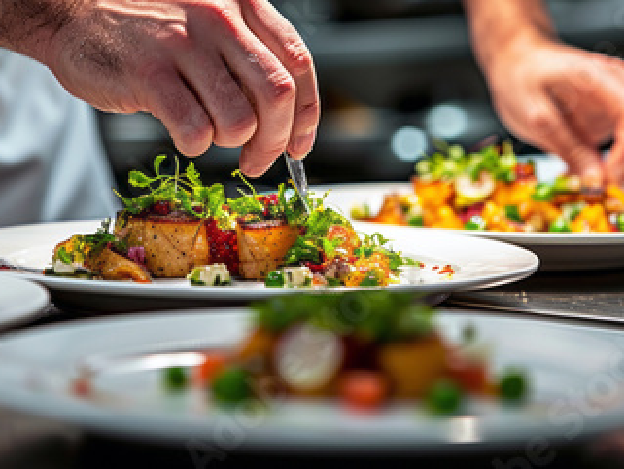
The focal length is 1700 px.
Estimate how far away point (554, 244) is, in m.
0.861
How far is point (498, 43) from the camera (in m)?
1.204
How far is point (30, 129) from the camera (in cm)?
114.6
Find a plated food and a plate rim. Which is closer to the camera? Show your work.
Plated food: at (230, 238), depth ≈ 83.3 cm
Plate rim: at (226, 290), depth ≈ 71.0 cm
Comparison: 71.0 < 83.3
Closer: plate rim
